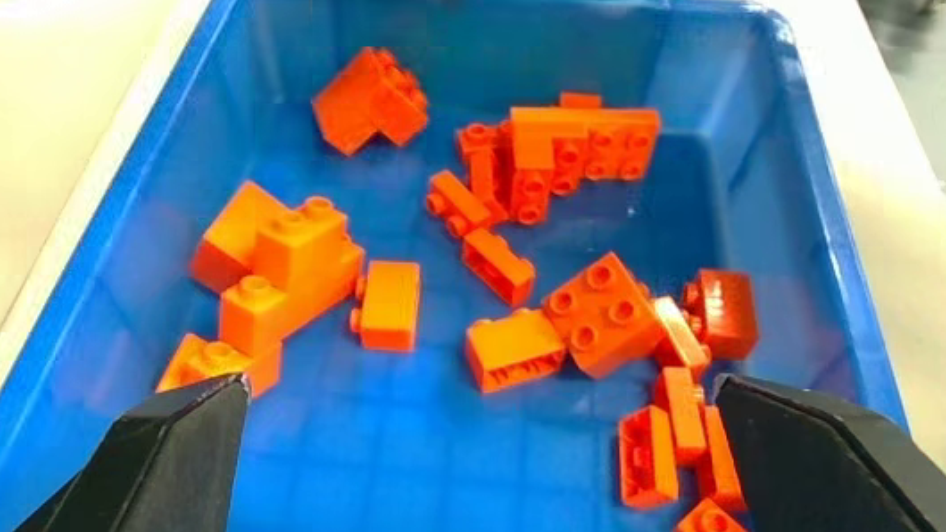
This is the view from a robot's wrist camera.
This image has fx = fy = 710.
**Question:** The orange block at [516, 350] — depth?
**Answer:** 9.1in.

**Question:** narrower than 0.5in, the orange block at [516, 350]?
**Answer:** No.

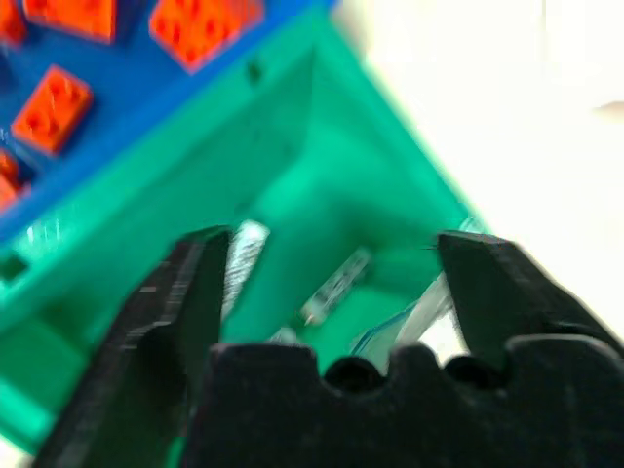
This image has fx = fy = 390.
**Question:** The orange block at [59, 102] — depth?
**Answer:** 7.0in.

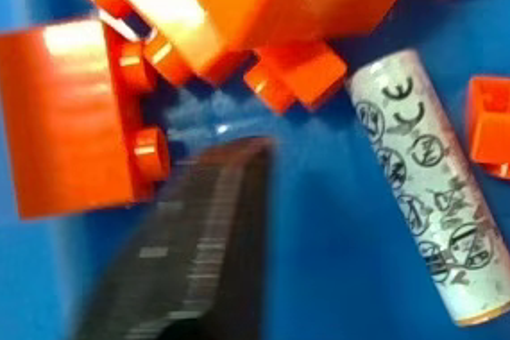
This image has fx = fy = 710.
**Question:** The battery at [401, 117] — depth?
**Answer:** 4.9in.

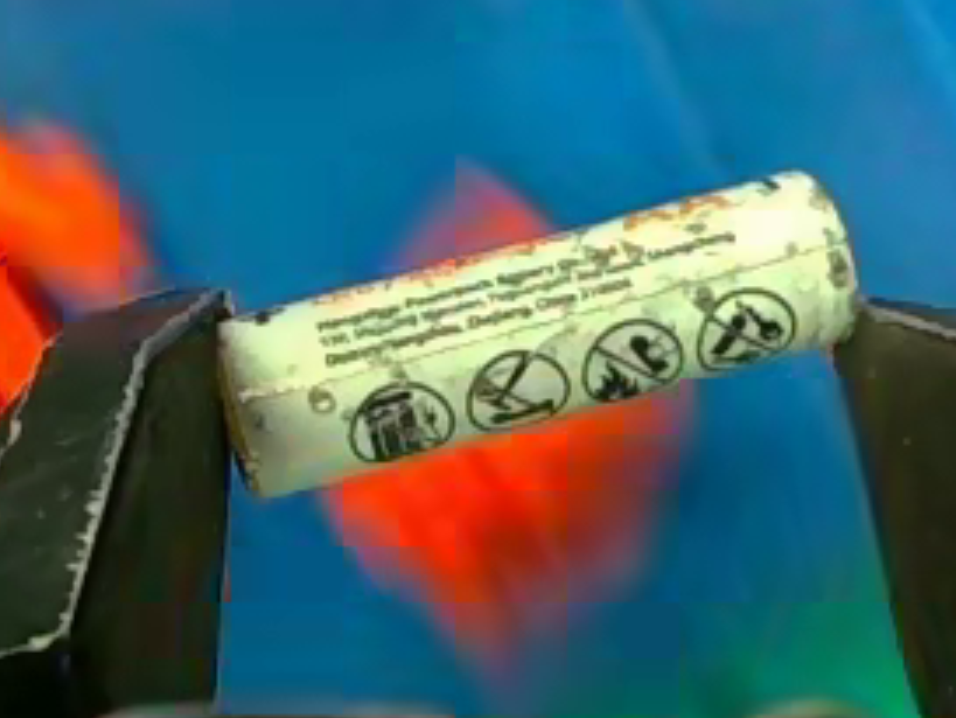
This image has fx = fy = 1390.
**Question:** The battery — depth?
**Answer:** 4.0in.

